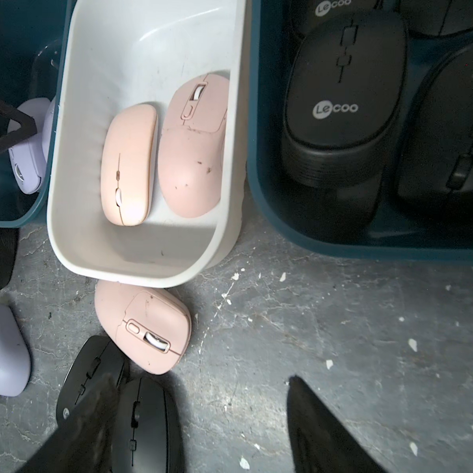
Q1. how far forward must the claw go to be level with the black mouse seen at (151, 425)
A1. Approximately 6.4 cm

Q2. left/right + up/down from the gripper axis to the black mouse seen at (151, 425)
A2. 4.3 cm left, 13.3 cm down

